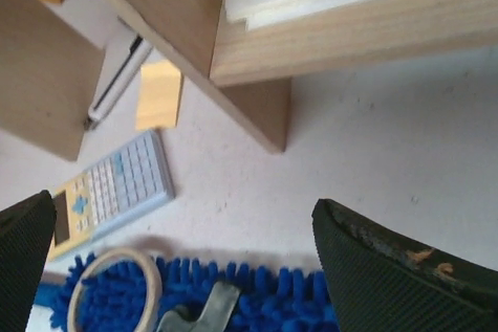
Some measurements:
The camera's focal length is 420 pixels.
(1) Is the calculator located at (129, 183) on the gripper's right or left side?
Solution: left
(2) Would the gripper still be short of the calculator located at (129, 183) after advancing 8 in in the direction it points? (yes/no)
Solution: No.
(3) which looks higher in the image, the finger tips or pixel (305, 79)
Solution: Pixel (305, 79).
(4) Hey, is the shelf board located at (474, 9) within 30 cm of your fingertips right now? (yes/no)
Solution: Yes.
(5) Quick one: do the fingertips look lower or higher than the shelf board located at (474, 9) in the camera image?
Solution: Lower.
